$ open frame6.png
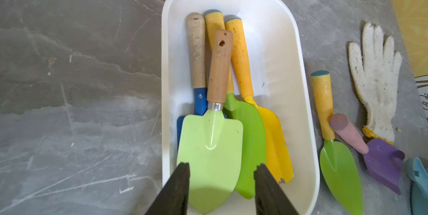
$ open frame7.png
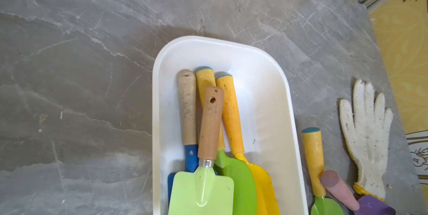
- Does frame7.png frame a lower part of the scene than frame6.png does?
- No
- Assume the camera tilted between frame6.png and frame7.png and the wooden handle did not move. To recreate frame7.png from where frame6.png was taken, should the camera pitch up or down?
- Up
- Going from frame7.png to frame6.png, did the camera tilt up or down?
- Down
